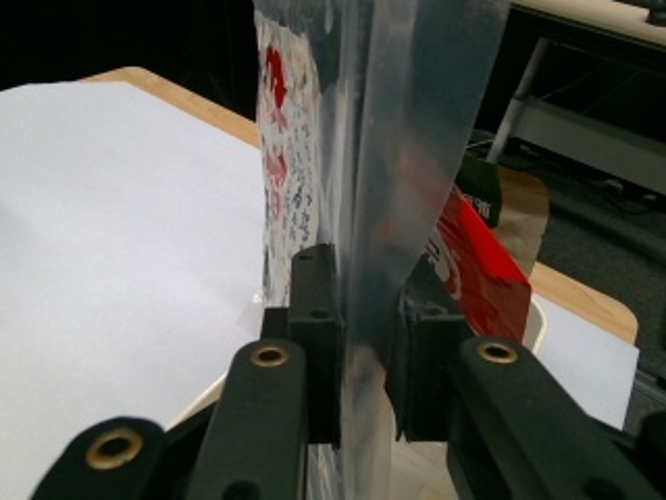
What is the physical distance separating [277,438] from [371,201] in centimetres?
3.9

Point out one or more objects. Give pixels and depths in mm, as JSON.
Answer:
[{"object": "red packet", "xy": [473, 259], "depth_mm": 134}]

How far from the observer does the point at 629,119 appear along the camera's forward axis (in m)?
1.681

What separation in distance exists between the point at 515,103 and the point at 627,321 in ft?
4.306

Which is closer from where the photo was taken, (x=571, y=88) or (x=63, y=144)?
(x=63, y=144)

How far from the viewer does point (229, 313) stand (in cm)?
36.8

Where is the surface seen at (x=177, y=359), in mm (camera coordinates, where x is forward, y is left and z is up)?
(330, 115, -81)

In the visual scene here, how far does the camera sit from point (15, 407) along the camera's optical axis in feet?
0.937

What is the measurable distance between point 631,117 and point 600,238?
44.8 centimetres

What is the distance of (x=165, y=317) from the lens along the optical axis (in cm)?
35.6

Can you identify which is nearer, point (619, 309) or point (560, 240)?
point (619, 309)

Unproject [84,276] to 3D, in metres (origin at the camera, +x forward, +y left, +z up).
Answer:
(0.374, 0.211, -0.022)

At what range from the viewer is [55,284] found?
0.363 meters

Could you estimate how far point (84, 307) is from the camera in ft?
1.151

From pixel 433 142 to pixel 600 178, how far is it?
2234 millimetres

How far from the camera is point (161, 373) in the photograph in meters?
0.320

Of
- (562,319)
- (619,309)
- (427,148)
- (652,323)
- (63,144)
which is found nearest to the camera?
(427,148)

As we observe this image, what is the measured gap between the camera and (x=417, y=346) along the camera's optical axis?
0.251 feet
